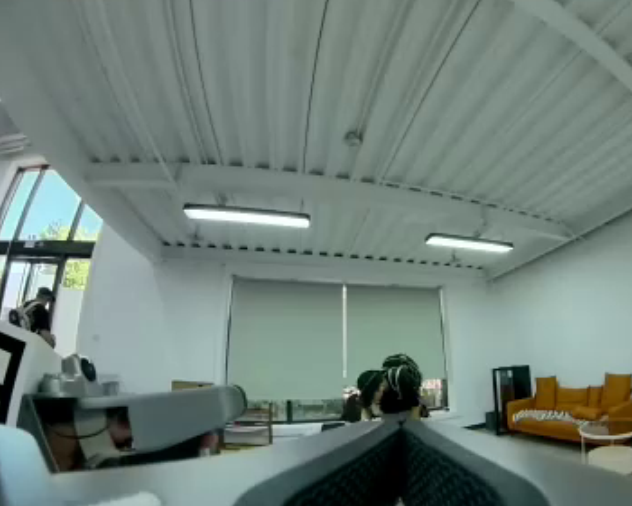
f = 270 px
Estimate depth: point x=474, y=168. No need to be exact. -> 2.0 m.
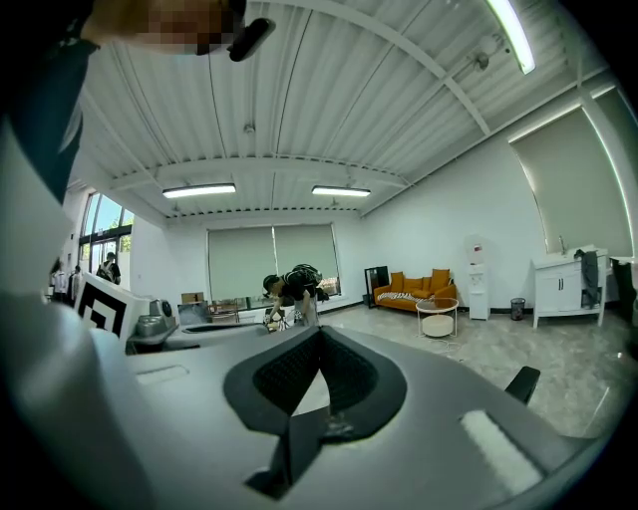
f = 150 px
Estimate depth: point x=244, y=180. No need to be exact. -> 2.2 m.
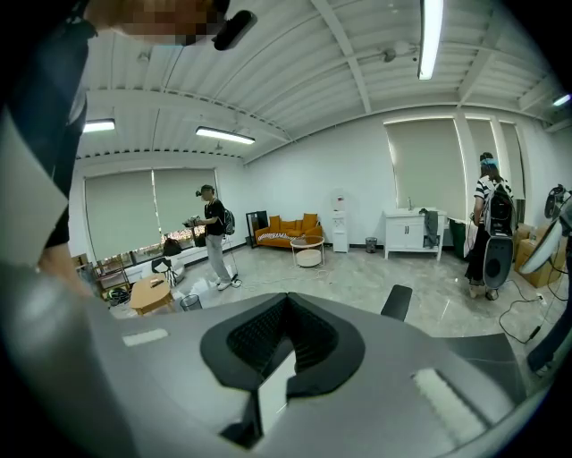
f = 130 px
Estimate depth: point x=257, y=266. No need to be exact. -> 2.5 m.
